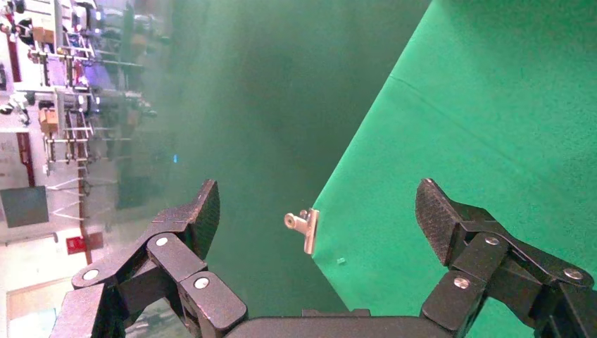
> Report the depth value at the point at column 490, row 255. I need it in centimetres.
9.5
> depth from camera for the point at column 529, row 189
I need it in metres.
0.269
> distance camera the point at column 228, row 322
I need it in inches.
2.9
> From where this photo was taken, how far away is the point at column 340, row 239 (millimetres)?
445
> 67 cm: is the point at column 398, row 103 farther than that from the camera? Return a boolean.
false
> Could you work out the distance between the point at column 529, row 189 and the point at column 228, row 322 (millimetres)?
295
